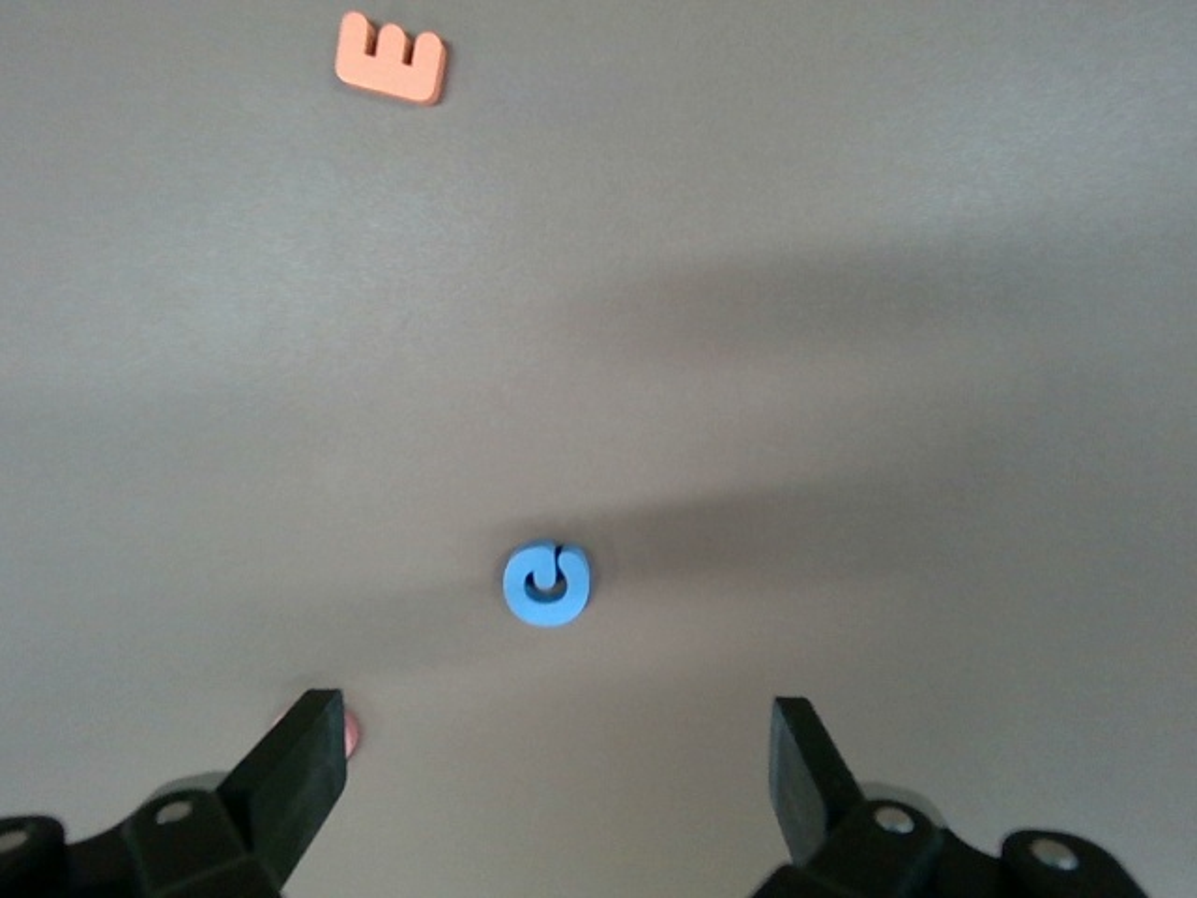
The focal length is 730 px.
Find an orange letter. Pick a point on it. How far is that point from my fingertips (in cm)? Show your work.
Where the fingertips would meet: at (558, 731), depth ≈ 16.4 cm
Orange letter: at (391, 58), depth ≈ 22.5 cm
Ahead = object depth - fingertip depth = 22.5 - 16.4 = 6.1 cm
Right of the fingertips ≈ -5.6 cm
Down from the fingertips ≈ -18.7 cm
Distance = sqrt(ahead^2 + right^2 + down^2) = sqrt(6.1^2 + (-5.6)^2 + (-18.7)^2) = 20.5 cm
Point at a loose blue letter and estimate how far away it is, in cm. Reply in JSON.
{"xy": [547, 586], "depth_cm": 26.7}
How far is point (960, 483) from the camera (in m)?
0.264
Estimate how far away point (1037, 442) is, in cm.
26.0
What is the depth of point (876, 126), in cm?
23.6
